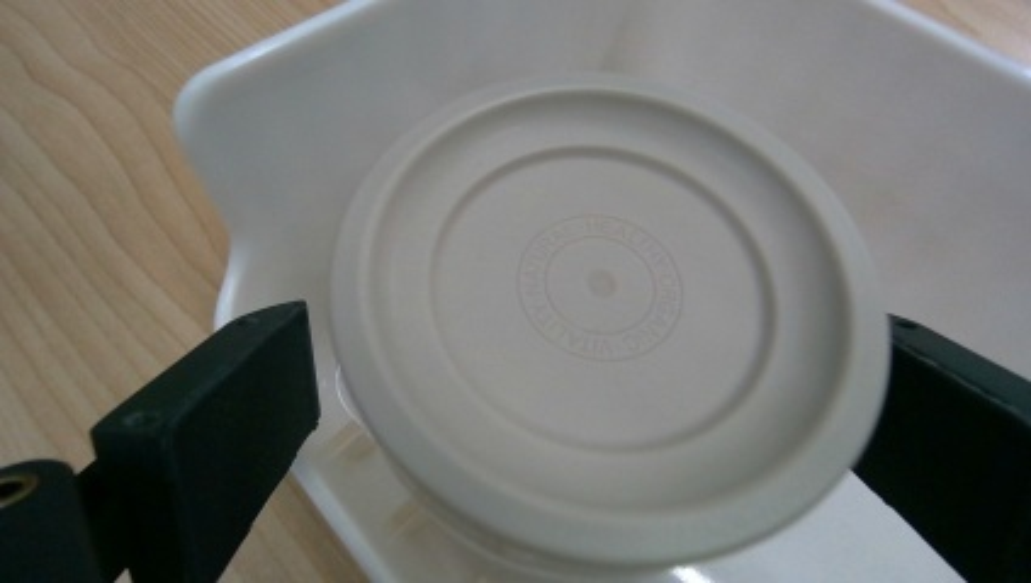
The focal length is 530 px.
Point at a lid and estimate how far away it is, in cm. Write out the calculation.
Pixel: (611, 329)
Edges: (334, 320), (883, 320)
Size in pixels = 883 - 334 = 549 px
Physical size ≈ 7.7 cm
Depth = focal length · physical size / size in pixels = 530 · 7.7 / 549 = 7.4 cm
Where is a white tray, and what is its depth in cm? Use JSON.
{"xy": [893, 103], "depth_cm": 11.6}
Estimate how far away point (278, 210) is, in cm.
11.4
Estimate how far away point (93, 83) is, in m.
0.213
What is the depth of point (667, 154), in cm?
9.2
